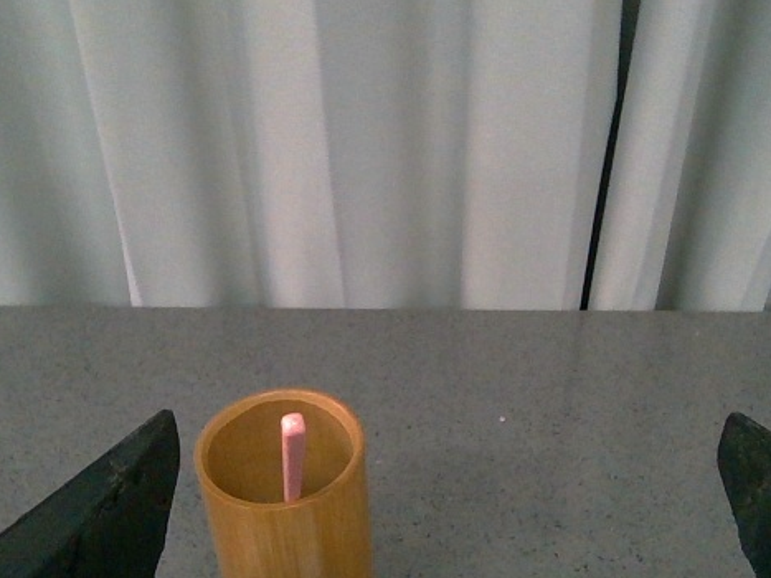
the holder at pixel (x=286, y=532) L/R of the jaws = left
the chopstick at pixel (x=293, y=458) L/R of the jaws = left
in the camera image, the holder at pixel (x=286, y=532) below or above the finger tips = below
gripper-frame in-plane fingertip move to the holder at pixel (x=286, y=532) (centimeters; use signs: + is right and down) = [-5.1, 17.1]
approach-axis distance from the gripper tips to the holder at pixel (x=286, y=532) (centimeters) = 12.0
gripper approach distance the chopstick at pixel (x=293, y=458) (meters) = 0.099
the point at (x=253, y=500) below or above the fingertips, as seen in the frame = below
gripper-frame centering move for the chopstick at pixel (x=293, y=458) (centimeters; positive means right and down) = [-4.1, 10.5]
